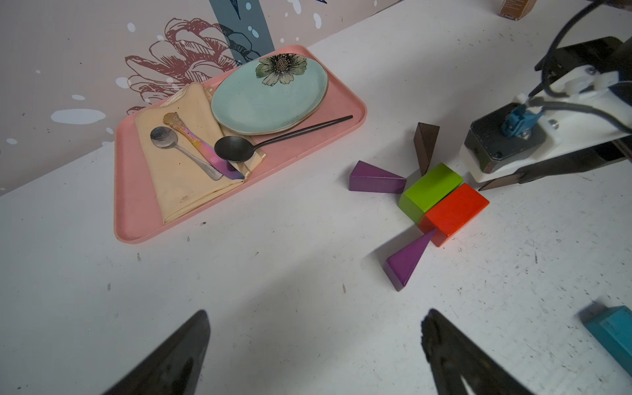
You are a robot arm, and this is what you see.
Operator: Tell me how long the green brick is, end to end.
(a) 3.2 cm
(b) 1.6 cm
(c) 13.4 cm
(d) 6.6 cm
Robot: (d)
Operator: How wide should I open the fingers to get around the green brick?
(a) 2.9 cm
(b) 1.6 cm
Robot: (a)
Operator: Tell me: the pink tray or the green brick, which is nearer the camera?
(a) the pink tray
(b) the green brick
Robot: (b)
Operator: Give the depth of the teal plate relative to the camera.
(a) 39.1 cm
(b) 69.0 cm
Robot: (a)
